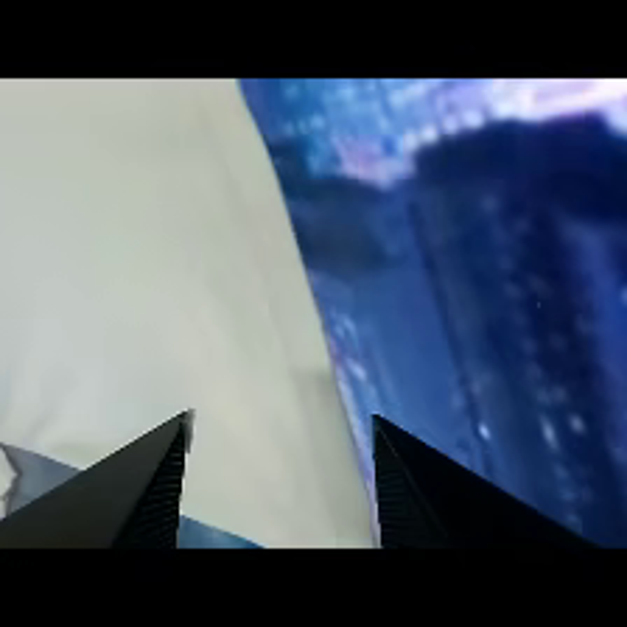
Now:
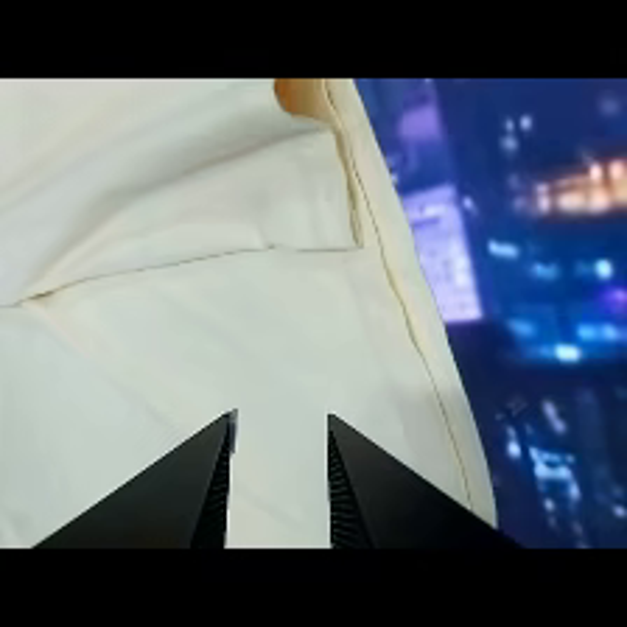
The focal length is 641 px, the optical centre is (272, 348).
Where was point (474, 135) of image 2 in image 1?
out of view
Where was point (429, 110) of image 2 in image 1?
out of view
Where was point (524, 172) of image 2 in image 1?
out of view
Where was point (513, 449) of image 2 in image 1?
moved
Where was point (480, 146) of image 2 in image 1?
out of view
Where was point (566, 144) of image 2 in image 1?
out of view
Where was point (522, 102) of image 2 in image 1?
out of view
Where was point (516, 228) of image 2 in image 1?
out of view
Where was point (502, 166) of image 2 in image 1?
out of view
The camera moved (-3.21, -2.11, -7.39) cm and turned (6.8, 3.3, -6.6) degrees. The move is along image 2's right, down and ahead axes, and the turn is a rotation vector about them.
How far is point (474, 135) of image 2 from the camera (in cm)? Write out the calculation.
Match in image 1: out of view, so can't triangulate
Estimated depth ~ 23.9 cm
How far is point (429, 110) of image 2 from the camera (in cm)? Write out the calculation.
Match in image 1: out of view, so can't triangulate
Estimated depth ~ 24.7 cm
